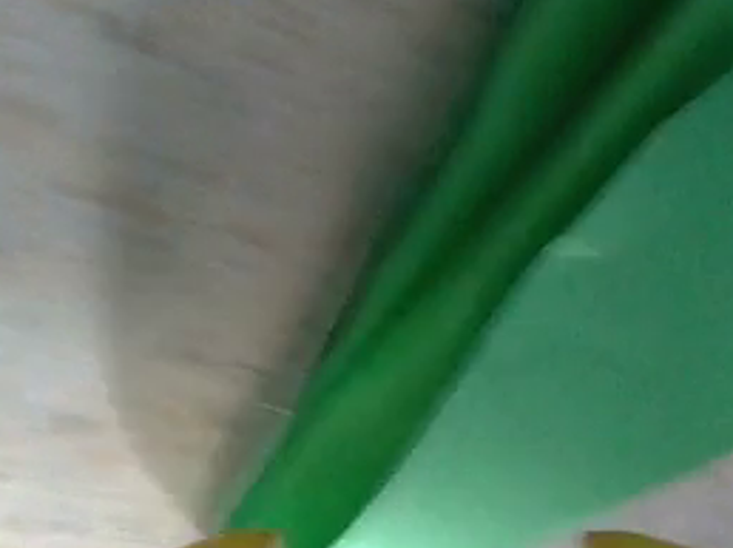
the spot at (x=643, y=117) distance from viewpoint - 12.1 cm
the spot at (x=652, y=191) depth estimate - 11.9 cm
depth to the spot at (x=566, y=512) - 13.8 cm
